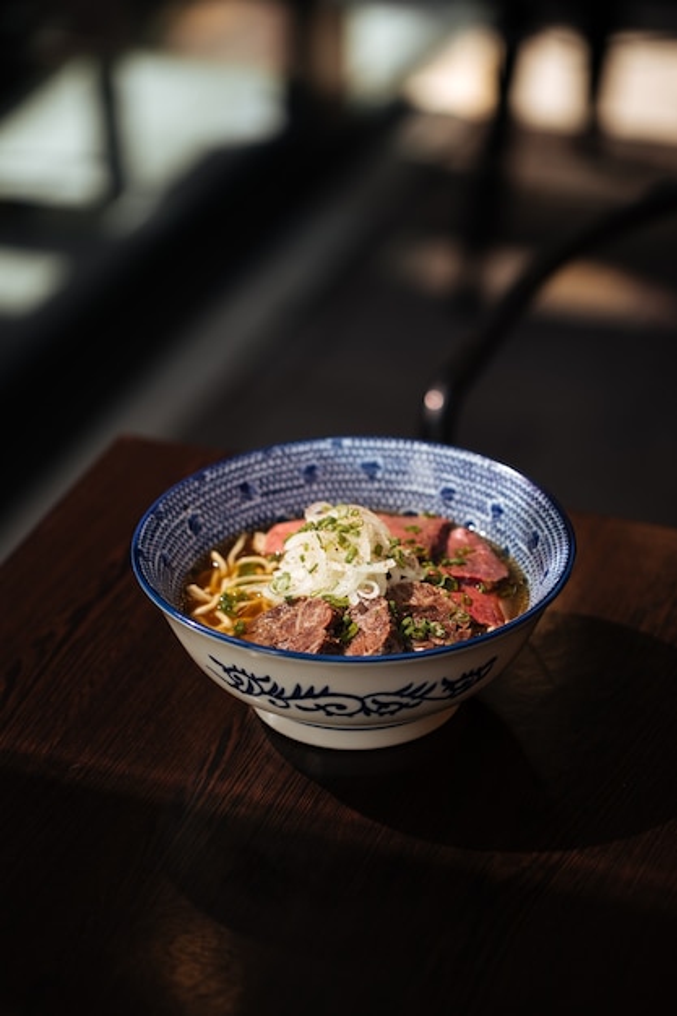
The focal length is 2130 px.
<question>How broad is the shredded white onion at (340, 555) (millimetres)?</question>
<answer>Maybe 63 millimetres.</answer>
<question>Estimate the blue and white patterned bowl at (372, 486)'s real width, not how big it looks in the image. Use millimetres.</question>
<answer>I'd estimate 208 millimetres.</answer>
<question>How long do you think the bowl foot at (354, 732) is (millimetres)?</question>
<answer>It comes to about 89 millimetres.</answer>
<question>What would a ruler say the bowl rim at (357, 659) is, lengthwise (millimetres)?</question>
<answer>Maybe 199 millimetres.</answer>
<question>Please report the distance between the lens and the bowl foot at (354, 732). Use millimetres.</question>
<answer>About 993 millimetres.</answer>
